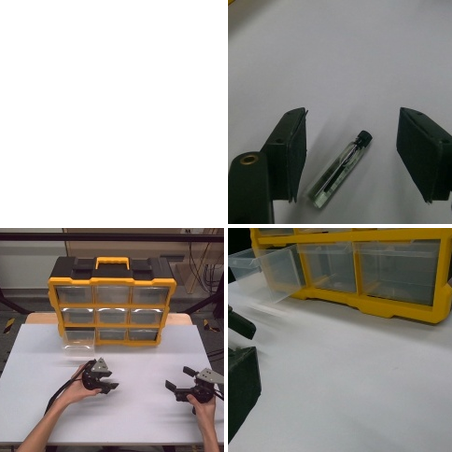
In this image, the depth of pixel (288, 59) is roughly 165 mm.
The depth of pixel (372, 23) is 194 mm.
Pixel (240, 138) sits 128 mm from the camera.
